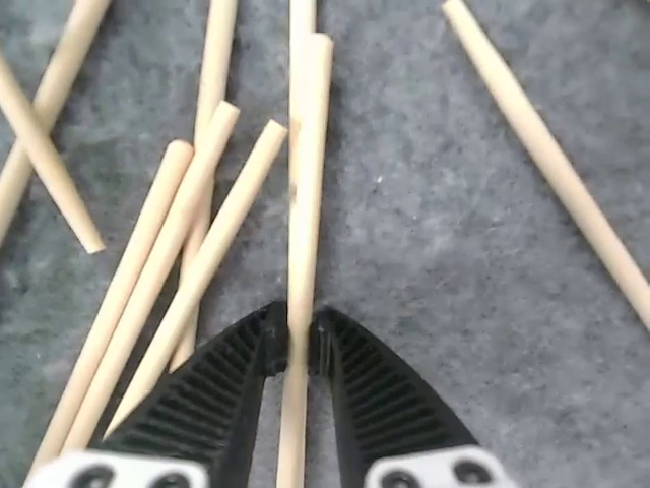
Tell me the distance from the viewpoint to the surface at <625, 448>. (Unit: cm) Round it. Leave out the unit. 13
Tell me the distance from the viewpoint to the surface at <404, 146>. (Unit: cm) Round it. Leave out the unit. 11
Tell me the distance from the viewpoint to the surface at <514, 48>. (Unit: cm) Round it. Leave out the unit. 10
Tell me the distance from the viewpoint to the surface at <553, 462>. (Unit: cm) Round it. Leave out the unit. 13
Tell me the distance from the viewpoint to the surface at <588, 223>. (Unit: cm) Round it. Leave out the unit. 11
